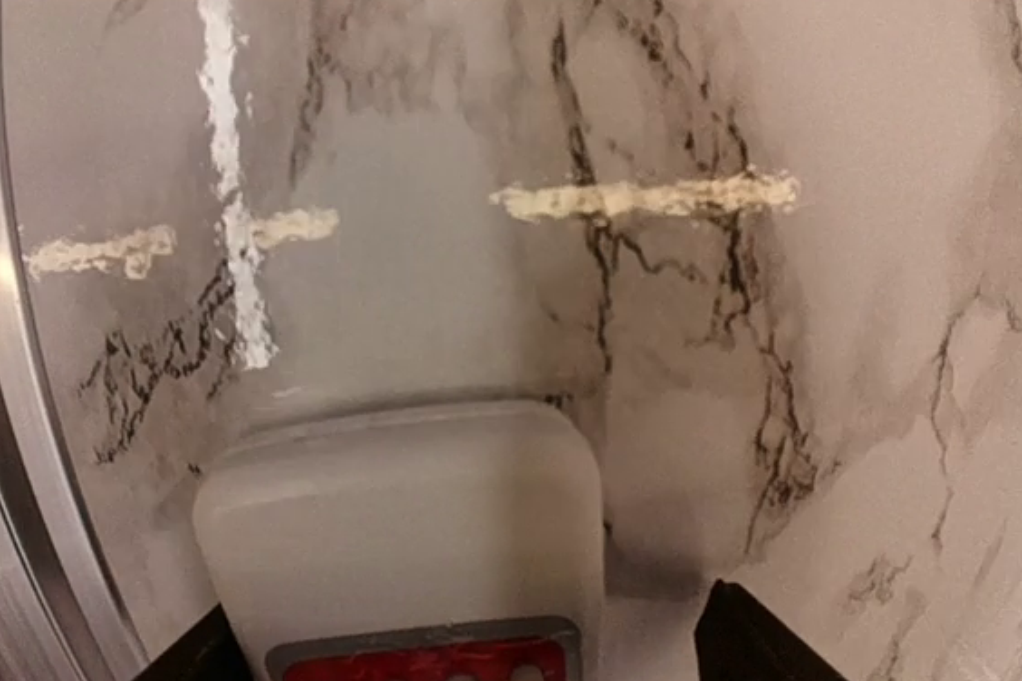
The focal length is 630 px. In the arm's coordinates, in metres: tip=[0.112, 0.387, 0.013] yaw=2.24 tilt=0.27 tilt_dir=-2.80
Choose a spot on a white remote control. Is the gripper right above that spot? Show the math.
White remote control: pixel (403, 556)
Spot straight below the gripper: (482, 629)
Offset right in the image ≈ -0.011 m
Offset up in the image ≈ 0.024 m
Image right, in the arm's axes = (cos(yaw), sin(yaw)) = (cos(2.24), sin(2.24)) = (-0.620, 0.784)
Image up, in the arm's axes = (-sin(yaw), cos(yaw)) = (-0.784, -0.620)
Move = offset right × image right + offset up × image up = -0.011 × (-0.620, 0.784) + 0.024 × (-0.784, -0.620) = (-0.012, -0.024) m
Goal = tip + move = (0.112, 0.387) + (-0.012, -0.024) = (0.100, 0.363) m
Length of the move = √((-0.012)² + (-0.024)²) = 0.027 m
Lined up (within 0.02 m)? 0.027 ≥ 0.02, so no
